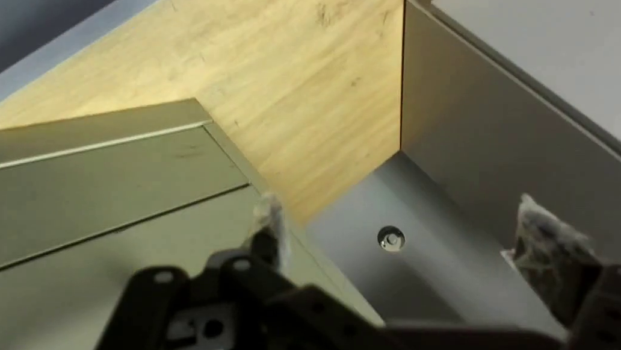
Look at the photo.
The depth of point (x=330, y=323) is 8.6 cm.
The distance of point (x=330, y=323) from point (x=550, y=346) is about 4.6 cm.
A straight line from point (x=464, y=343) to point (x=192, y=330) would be 6.5 cm long.
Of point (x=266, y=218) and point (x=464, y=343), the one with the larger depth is point (x=266, y=218).
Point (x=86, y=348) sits 25.6 cm from the camera.
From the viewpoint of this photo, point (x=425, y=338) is 9.2 cm away.
